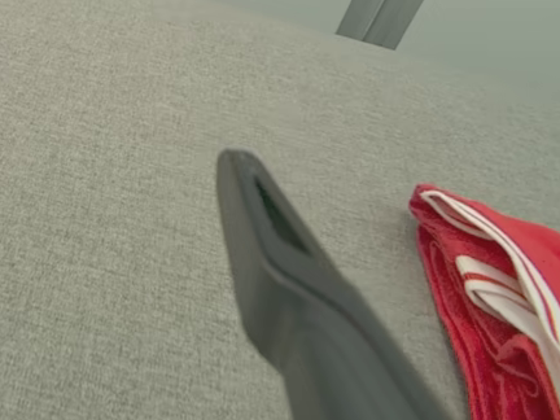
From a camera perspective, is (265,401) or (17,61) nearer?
(265,401)

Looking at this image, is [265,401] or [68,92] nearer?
[265,401]

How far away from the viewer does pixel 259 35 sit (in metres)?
0.425

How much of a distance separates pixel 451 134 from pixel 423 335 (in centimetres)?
16.5

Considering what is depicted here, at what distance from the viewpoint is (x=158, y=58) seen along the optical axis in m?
0.349

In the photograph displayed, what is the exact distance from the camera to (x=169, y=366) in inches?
8.37

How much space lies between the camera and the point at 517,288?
0.269 metres

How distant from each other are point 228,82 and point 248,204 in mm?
271

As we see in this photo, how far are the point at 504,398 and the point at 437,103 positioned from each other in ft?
0.725

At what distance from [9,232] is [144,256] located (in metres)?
0.052

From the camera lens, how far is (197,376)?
21.5cm

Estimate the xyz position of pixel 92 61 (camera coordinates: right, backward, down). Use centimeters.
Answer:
(-9.6, -32.3, -7.9)

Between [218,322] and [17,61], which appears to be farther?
[17,61]

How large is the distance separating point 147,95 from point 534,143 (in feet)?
0.771

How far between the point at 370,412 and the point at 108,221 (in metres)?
0.186

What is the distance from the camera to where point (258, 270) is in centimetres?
8.6

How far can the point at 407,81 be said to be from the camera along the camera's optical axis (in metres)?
0.444

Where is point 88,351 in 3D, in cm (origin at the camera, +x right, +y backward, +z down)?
(-6.0, -20.3, 4.7)

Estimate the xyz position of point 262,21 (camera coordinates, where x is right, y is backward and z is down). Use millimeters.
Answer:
(-10, -454, -134)

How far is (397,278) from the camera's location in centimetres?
28.3

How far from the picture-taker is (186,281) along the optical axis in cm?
23.8
